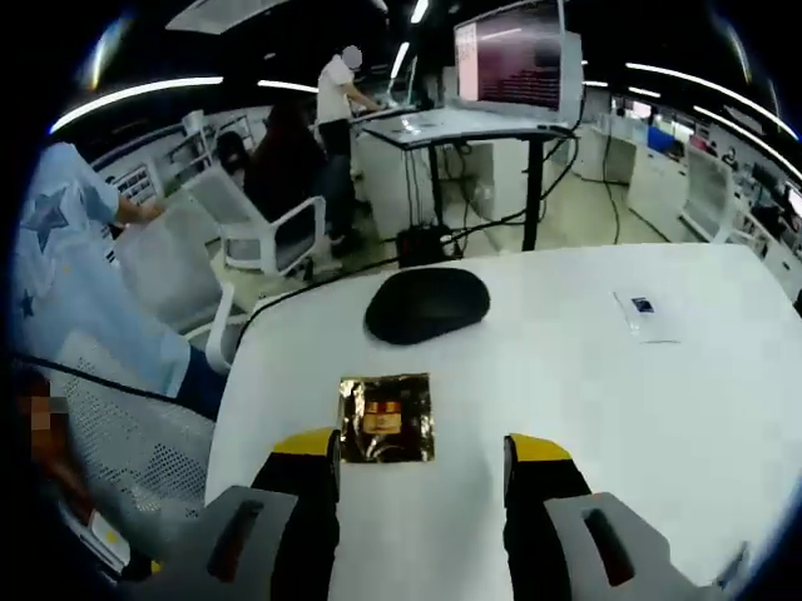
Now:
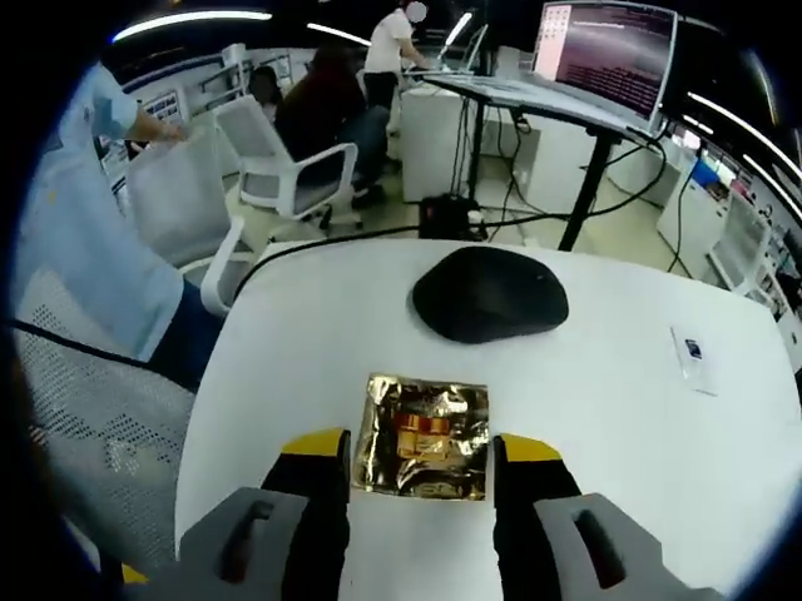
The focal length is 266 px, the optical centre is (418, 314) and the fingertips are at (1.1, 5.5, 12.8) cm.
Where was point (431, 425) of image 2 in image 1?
[386, 407]
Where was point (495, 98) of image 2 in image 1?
[411, 142]
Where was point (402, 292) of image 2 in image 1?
[359, 317]
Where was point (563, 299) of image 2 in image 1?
[485, 294]
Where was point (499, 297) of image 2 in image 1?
[431, 304]
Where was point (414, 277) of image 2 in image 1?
[366, 304]
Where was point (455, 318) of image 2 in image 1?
[395, 327]
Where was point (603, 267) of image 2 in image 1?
[533, 259]
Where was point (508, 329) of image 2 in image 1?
[441, 327]
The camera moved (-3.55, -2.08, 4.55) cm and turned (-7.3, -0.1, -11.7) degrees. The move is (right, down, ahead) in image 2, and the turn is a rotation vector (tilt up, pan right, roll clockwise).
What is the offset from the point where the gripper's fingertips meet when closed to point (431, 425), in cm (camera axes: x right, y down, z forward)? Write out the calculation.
In image 1: (386, 407)
Lens distortion: small
With the camera's turn undone = (386, 407) rotated by (7.3, 0.1, 11.7) degrees = (373, 363)
Shift in y = 363 - 425 = -62 px
Pixels from centre = 363 - 314 = 49 px
Depth = (focal length · move down - pixels from centre · move ahead) / shift = (266 · (-2.08) - 49 · 4.55) / (-62) = (-553.28 - 222.95) / (-62) = -776.23 / (-62) = 12.5 cm
Right of the camera ≈ 0.6 cm
Down from the camera ≈ 5.6 cm
Offset = (right, down, depth) - fingertips = (0.6, 5.6, 12.5) - (1.1, 5.5, 12.8) = (-0.5, 0.1, -0.3) cm
Between the fingers? yes
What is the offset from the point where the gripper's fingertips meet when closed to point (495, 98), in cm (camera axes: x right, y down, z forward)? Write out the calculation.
In image 1: (411, 142)
Lens distortion: too large to triangulate
Depth ≈ 17.0 cm
Right of the camera ≈ 6.8 cm
Down from the camera ≈ -19.2 cm
Offset = (right, down, depth) - fingertips = (6.8, -19.2, 17.0) - (1.1, 5.5, 12.8) = (5.7, -24.7, 4.2) cm
Between the fingers? no
